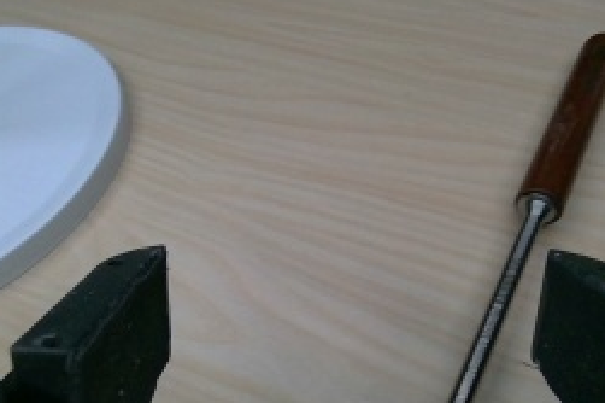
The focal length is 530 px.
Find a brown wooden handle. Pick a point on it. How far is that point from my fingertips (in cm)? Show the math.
Where the fingertips would meet: at (342, 269), depth ≈ 11.2 cm
Brown wooden handle: at (550, 172), depth ≈ 19.2 cm
Ahead = object depth - fingertip depth = 19.2 - 11.2 = 8.0 cm
Right of the fingertips ≈ 8.3 cm
Down from the fingertips ≈ -3.1 cm
Distance = sqrt(ahead^2 + right^2 + down^2) = sqrt(8.0^2 + 8.3^2 + (-3.1)^2) = 11.9 cm
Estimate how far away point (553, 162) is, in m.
0.194
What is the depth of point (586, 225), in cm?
20.1
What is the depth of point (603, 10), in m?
0.291
